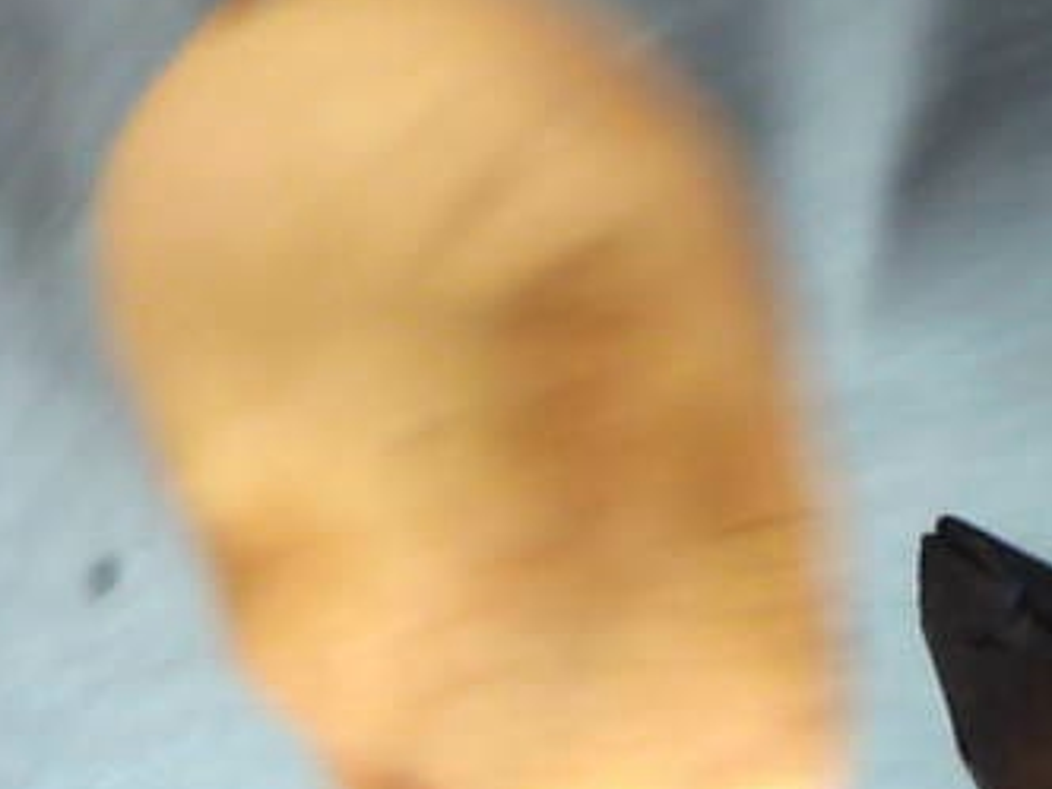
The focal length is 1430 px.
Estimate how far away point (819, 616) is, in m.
0.125
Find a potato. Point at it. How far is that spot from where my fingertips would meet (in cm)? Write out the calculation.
Where the fingertips would meet: at (442, 572), depth ≈ 13.3 cm
Potato: at (442, 308), depth ≈ 11.0 cm
Forward = object depth - fingertip depth = 11.0 - 13.3 = -2.3 cm
Right of the fingertips ≈ 0.0 cm
Down from the fingertips ≈ -2.5 cm
Straight-line distance = √(forward² + right² + down²) = √((-2.3)² + 0.0² + (-2.5)²) = 3.4 cm
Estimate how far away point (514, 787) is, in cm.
11.9
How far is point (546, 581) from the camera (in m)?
0.113
